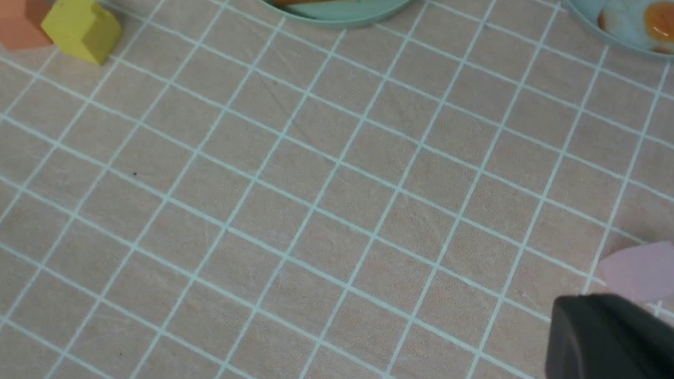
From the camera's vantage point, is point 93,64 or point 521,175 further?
point 93,64

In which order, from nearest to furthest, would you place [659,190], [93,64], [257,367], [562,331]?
1. [562,331]
2. [257,367]
3. [659,190]
4. [93,64]

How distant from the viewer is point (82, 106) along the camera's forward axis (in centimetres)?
44.0

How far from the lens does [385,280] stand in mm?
380

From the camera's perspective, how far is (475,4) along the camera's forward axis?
458 mm

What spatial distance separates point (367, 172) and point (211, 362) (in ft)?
0.553

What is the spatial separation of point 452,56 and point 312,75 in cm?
11.2

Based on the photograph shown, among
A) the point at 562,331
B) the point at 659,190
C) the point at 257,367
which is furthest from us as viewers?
the point at 659,190

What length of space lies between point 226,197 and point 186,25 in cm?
15.4

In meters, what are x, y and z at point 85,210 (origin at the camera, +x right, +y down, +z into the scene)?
(-0.179, 0.015, 0.410)

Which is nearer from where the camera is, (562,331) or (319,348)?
(562,331)

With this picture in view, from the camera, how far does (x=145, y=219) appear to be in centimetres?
40.5

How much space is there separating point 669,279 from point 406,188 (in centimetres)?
17.8

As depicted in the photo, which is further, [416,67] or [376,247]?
[416,67]

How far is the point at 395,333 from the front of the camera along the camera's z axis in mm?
368

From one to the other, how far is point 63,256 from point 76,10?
0.178 meters

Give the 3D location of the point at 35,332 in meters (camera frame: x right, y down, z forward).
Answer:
(-0.199, 0.095, 0.380)

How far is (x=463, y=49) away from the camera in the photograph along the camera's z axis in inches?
17.44

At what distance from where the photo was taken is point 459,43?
44.5 centimetres

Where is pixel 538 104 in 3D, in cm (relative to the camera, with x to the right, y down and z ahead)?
(15.4, -6.5, 42.2)

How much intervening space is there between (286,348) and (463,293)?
12.4 centimetres

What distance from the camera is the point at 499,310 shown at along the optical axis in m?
0.368

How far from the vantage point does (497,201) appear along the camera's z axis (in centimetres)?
39.6
